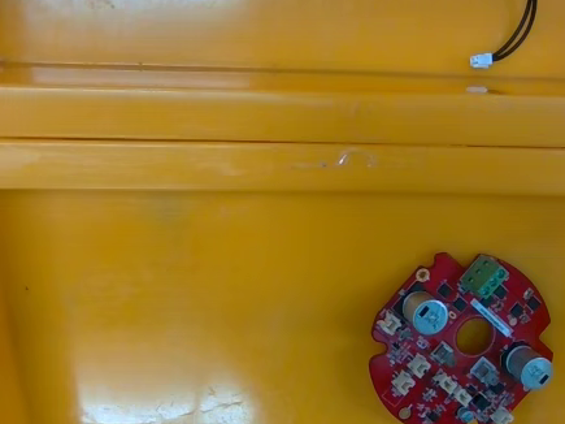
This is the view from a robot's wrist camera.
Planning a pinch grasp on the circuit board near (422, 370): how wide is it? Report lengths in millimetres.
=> 91 mm
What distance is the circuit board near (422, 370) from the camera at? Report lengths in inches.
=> 9.5 in
